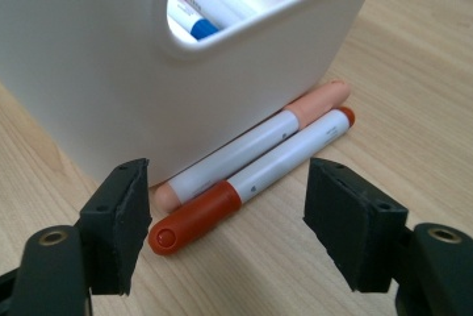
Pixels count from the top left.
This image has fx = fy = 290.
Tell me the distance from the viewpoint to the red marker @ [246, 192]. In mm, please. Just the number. 140
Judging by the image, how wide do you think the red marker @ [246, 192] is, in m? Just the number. 0.014
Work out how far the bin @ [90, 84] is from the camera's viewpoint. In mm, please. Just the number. 77
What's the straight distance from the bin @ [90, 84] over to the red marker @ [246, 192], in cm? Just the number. 8.9
